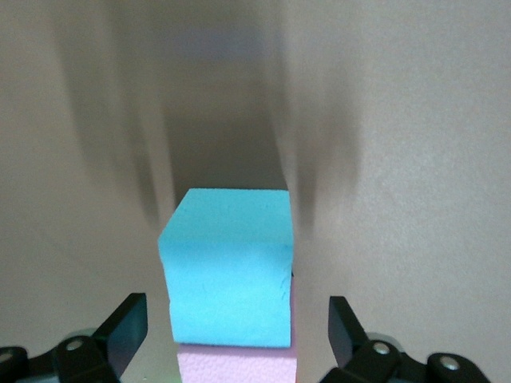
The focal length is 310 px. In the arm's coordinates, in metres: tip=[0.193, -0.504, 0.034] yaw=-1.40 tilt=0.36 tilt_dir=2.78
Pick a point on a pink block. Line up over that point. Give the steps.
Pink block: pixel (236, 368)
Going straight down, the gripper lands at: (238, 311)
Offset right in the image ≈ 0.003 m
Offset up in the image ≈ -0.017 m
Image right, in the arm's axes = (cos(yaw), sin(yaw)) = (cos(-1.40), sin(-1.40)) = (0.170, -0.985)
Image up, in the arm's axes = (-sin(yaw), cos(yaw)) = (0.985, 0.170)
Move = offset right × image right + offset up × image up = 0.003 × (0.170, -0.985) + (-0.017) × (0.985, 0.170) = (-0.016, -0.006) m
Target = tip + move = (0.193, -0.504) + (-0.016, -0.006) = (0.177, -0.510) m
Distance to move = √((-0.016)² + (-0.006)²) = 0.017 m
Lined up to begin with (within 0.02 m)? 0.017 < 0.02, so yes
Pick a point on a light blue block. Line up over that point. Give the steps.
Light blue block: pixel (229, 267)
Going straight down, the gripper lands at: (238, 311)
Offset right in the image ≈ 0.002 m
Offset up in the image ≈ 0.040 m
Image right, in the arm's axes = (cos(yaw), sin(yaw)) = (cos(-1.40), sin(-1.40)) = (0.170, -0.985)
Image up, in the arm's axes = (-sin(yaw), cos(yaw)) = (0.985, 0.170)
Move = offset right × image right + offset up × image up = 0.002 × (0.170, -0.985) + 0.040 × (0.985, 0.170) = (0.040, 0.005) m
Target = tip + move = (0.193, -0.504) + (0.040, 0.005) = (0.233, -0.499) m
Distance to move = √(0.040² + 0.005²) = 0.040 m
Lined up to begin with (within 0.02 m)? 0.040 ≥ 0.02, so no
